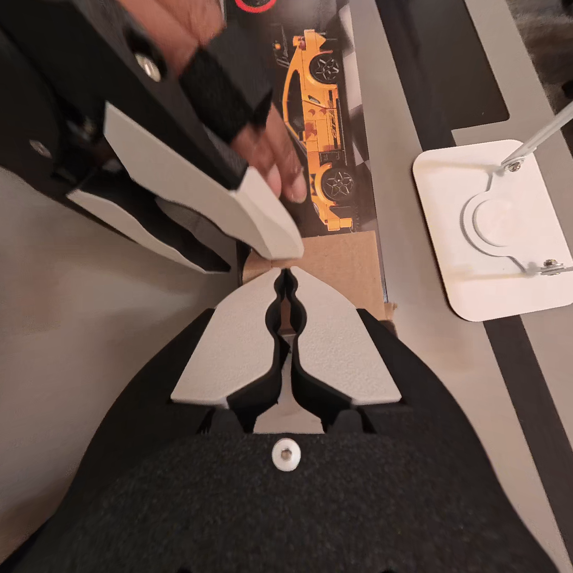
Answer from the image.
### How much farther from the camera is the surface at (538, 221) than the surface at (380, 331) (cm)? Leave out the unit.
21.8

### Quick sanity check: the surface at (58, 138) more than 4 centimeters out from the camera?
Yep.

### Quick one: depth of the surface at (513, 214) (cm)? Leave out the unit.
29.8

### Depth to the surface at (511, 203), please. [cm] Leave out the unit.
30.3

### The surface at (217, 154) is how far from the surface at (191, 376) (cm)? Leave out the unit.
6.8

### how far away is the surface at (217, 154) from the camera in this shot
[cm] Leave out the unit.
7.5

